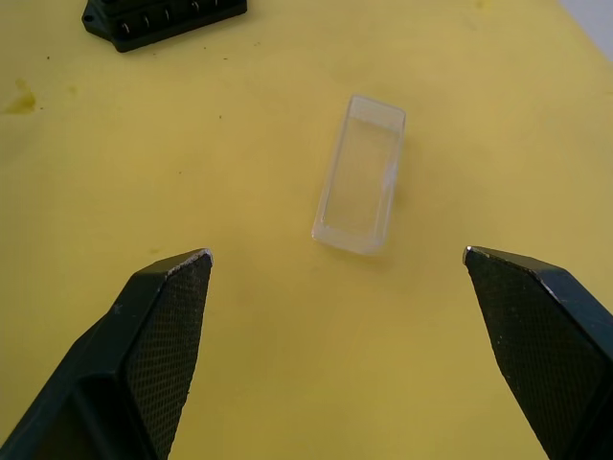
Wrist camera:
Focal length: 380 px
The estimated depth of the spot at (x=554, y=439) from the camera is sixty-eight millimetres.
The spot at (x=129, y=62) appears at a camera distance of two hundred thirty-four millimetres.
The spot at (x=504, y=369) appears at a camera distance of eighty-five millimetres.
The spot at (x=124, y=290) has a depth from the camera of seventy-one millimetres.
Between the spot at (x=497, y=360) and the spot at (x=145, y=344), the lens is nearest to the spot at (x=145, y=344).
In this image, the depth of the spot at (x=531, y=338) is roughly seventy-four millimetres.
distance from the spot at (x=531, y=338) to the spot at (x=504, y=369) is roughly fifteen millimetres
